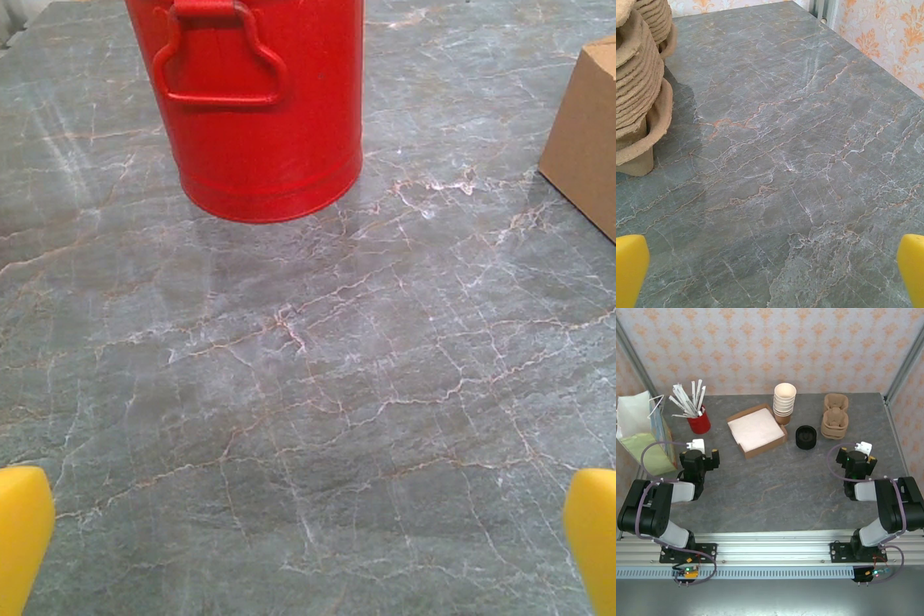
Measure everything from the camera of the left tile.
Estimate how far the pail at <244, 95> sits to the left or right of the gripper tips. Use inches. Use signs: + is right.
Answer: -1
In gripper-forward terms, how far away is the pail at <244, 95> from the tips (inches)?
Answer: 5
